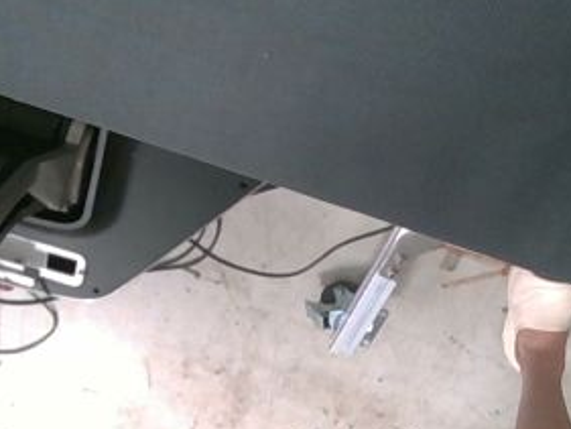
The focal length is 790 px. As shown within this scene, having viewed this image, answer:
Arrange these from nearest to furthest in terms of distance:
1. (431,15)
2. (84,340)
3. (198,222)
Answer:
(431,15), (198,222), (84,340)

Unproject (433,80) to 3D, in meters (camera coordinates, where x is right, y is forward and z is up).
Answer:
(0.041, 0.225, 0.036)

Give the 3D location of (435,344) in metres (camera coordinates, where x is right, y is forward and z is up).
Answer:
(0.302, 1.569, -0.262)

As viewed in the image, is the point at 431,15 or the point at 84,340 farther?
the point at 84,340

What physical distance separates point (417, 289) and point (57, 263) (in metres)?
0.712

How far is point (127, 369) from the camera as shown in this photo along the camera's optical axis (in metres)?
1.690

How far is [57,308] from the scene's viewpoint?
1.585 m

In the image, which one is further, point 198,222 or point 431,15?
point 198,222

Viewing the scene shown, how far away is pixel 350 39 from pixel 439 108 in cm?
3.3

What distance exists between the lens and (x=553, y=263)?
256 mm

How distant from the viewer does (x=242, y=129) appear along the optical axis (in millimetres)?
237

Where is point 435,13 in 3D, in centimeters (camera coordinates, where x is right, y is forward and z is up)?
(3.9, 21.5, 5.2)

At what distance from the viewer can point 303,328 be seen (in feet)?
5.145

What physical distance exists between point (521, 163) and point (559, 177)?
0.013 metres

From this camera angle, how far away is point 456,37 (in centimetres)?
21.8

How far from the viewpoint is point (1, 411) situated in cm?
181.5

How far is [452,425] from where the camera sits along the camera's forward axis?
172.0 centimetres

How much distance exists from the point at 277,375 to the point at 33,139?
95.3 centimetres

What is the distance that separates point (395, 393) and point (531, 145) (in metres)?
1.496

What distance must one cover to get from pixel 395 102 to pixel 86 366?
1.583 meters

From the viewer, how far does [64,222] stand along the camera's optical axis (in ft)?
3.167

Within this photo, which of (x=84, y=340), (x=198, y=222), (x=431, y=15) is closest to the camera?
(x=431, y=15)
